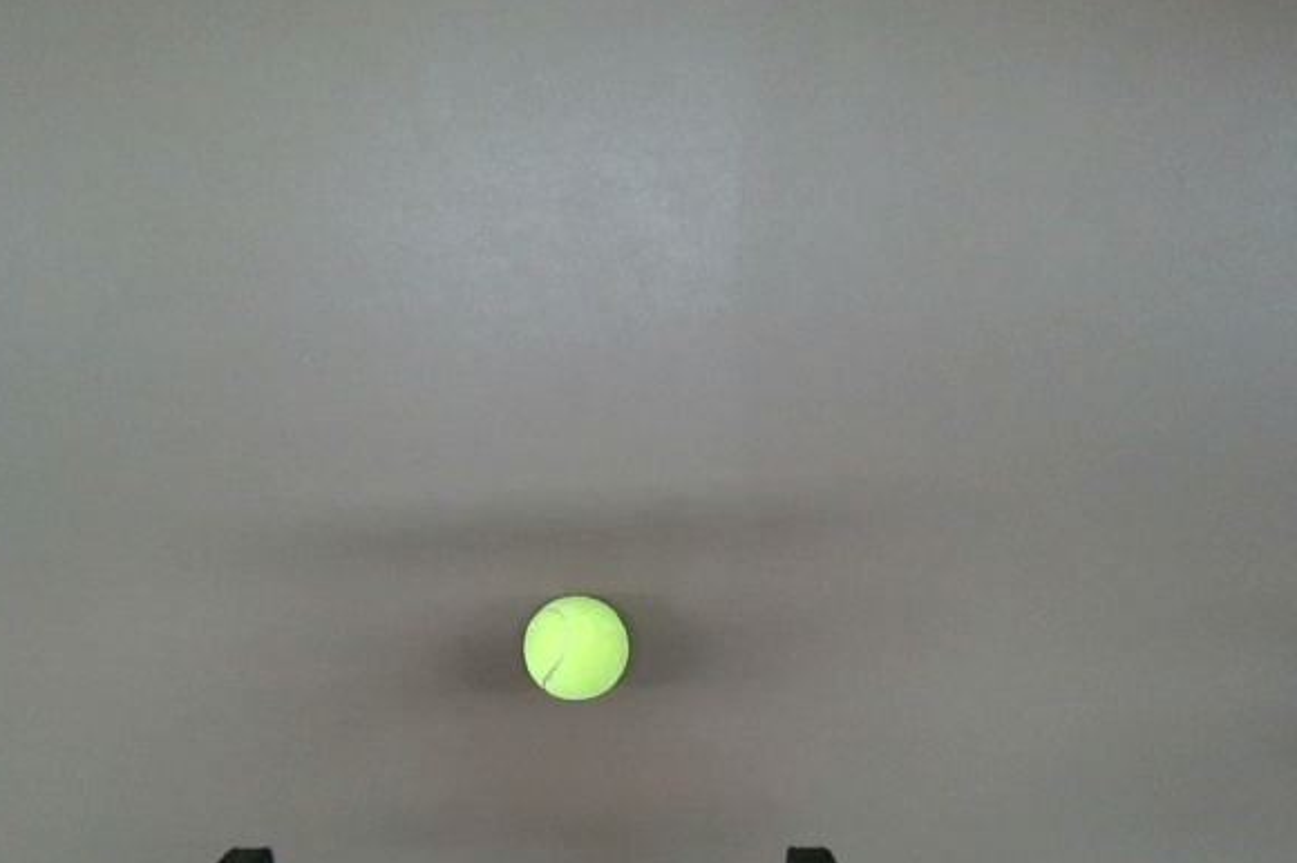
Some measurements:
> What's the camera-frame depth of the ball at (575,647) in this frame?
Approx. 0.510 m.
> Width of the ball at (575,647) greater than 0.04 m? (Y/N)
Y.
